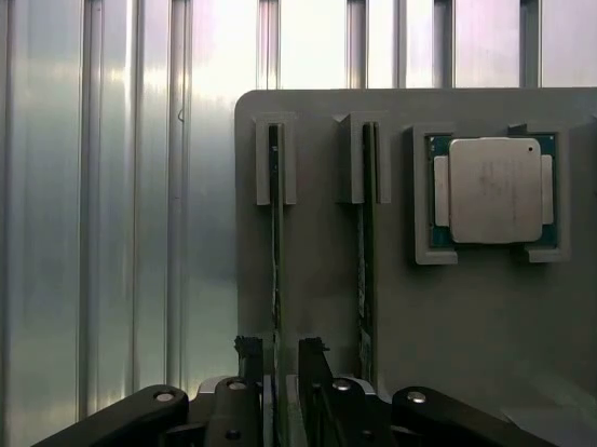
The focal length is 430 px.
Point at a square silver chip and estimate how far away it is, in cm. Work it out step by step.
Position in the image: (494, 181)
Endpoints: (494, 137), (496, 243)
Size in the image = sqrt((496 - 494)^2 + (243 - 137)^2) = 106 px
Physical size: about 4.3 cm
Distance from the camera = focal length * physical size / size in the image = 430 * 4.3 / 106 = 17.4 cm
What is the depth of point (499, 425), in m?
0.089
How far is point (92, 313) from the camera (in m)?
0.191
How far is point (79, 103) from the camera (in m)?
0.191
